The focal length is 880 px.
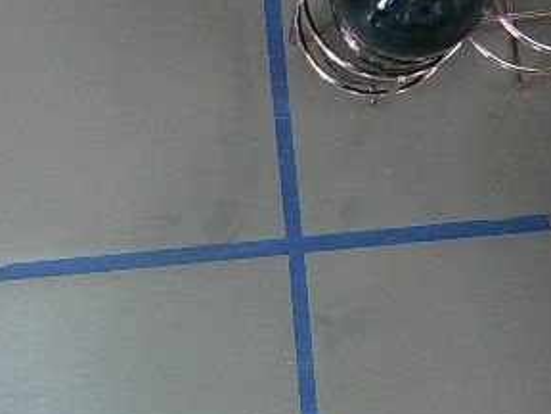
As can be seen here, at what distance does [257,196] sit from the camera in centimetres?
53.3

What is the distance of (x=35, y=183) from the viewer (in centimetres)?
53.4

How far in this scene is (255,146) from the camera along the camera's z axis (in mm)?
534

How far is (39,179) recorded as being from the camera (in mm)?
534

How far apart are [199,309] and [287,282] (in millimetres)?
56

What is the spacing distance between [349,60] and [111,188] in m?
0.176

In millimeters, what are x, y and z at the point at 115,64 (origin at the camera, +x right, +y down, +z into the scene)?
(-96, -85, 535)

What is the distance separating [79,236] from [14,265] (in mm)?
43

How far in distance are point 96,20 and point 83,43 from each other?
1.6cm

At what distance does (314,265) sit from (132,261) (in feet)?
0.360

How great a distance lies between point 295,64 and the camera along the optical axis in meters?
0.535

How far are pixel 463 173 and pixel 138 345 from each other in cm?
22.2

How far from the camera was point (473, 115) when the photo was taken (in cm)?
53.4

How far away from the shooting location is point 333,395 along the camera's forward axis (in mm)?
531

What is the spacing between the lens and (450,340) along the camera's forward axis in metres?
0.531

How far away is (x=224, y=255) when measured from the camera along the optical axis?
0.533 meters

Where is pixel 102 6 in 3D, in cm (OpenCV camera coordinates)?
(-10.4, -12.0, 53.6)

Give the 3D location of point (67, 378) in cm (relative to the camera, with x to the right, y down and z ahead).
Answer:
(-12.6, 10.4, 53.1)
